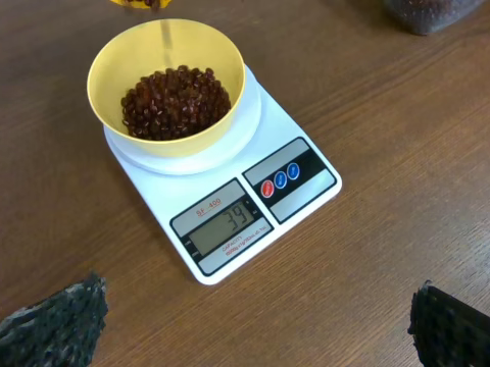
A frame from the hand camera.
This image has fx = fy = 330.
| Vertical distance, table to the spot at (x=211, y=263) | 1.7 centimeters |
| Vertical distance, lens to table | 28.6 centimeters |
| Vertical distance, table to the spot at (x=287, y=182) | 1.9 centimeters |
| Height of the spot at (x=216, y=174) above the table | 2.5 centimeters |
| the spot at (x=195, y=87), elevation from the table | 5.0 centimeters |
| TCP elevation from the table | 18.5 centimeters |
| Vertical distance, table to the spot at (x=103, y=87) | 7.3 centimeters |
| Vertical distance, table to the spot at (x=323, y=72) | 0.0 centimeters |
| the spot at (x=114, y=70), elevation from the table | 7.2 centimeters |
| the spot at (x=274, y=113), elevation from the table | 2.5 centimeters |
